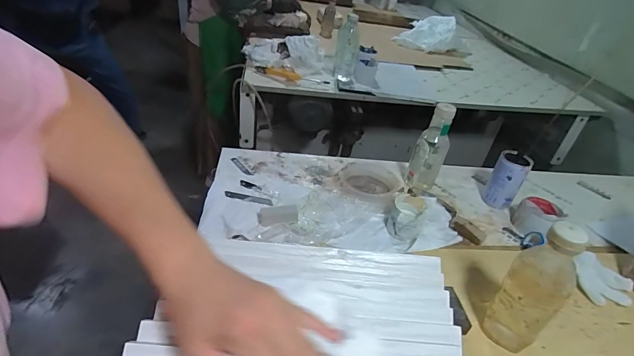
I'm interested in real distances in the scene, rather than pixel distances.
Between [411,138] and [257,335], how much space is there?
5.348ft

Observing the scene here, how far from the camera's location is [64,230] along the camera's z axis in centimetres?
160.4

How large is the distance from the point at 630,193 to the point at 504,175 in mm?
427

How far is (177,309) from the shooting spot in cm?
27.7

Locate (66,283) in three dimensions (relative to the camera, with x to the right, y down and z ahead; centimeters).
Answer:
(-103.5, 43.5, 150.2)

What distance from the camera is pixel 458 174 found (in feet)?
3.061

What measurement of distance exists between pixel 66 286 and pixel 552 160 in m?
2.083

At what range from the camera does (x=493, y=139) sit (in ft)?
5.961

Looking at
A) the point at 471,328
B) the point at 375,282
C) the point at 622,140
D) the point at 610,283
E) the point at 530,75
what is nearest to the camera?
the point at 375,282

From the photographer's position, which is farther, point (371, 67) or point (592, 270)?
point (371, 67)

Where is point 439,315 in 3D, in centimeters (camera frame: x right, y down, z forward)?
(12.1, 13.6, 36.0)

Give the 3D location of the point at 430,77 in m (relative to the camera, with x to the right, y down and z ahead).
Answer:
(0.453, -0.402, 1.454)

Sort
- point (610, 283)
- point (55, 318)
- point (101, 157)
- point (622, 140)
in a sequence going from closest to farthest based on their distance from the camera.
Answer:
point (101, 157), point (610, 283), point (622, 140), point (55, 318)

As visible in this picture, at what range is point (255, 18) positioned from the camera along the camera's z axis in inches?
62.26

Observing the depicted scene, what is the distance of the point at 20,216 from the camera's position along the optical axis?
11.00 inches

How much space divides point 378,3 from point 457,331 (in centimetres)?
251.7

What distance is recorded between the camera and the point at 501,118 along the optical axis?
1741 millimetres

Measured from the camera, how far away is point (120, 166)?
311 mm

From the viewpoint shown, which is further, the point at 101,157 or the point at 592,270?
the point at 592,270

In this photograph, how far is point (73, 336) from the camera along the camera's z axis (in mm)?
1317

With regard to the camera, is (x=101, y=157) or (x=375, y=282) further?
(x=375, y=282)

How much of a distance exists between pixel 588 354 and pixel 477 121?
1.437m

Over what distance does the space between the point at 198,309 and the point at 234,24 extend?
1520 mm
